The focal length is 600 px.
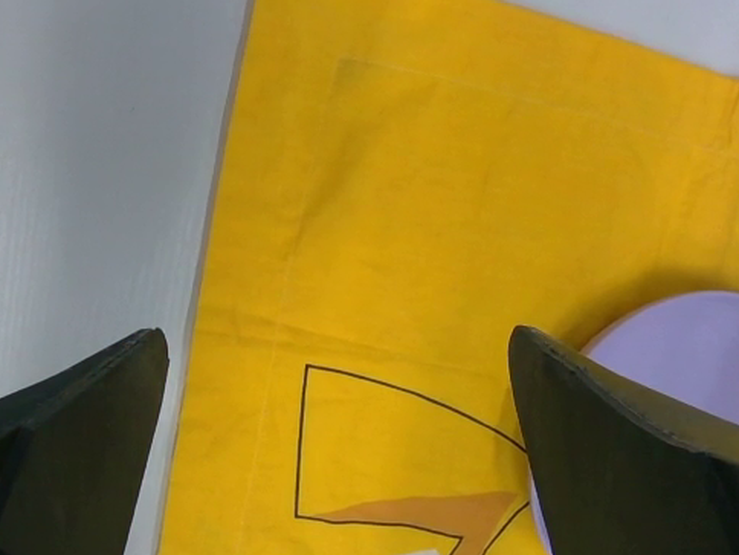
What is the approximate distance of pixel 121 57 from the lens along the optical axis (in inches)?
9.97

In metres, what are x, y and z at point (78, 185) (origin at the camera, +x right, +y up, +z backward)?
(-0.132, 0.041, -0.260)

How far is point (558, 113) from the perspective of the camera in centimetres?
31.7

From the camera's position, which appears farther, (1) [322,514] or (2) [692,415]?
(1) [322,514]

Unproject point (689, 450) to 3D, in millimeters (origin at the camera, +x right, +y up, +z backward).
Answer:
(40, -21, -77)

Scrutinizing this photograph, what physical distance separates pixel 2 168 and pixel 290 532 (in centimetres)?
23.6

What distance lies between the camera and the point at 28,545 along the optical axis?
0.082 m

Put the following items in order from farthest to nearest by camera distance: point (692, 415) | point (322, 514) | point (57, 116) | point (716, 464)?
point (322, 514), point (57, 116), point (692, 415), point (716, 464)

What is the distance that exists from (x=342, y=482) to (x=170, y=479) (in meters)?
0.093

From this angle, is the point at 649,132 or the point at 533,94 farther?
the point at 649,132

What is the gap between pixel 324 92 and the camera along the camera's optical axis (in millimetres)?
281

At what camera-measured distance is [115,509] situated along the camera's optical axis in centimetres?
11.4

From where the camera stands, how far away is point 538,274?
1.101ft

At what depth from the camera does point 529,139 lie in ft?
1.035

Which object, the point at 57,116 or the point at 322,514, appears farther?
the point at 322,514

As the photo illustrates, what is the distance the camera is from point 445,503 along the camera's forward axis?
353 mm

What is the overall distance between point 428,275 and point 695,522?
245 millimetres

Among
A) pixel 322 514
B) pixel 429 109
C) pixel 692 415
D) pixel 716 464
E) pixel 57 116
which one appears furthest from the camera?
pixel 322 514

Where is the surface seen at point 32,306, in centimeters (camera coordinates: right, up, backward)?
(-15.6, -1.4, -26.6)

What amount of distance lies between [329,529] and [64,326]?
0.593ft

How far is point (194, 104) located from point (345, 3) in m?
0.084

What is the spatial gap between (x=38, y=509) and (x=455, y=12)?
10.89 inches

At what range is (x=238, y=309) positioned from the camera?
293 mm
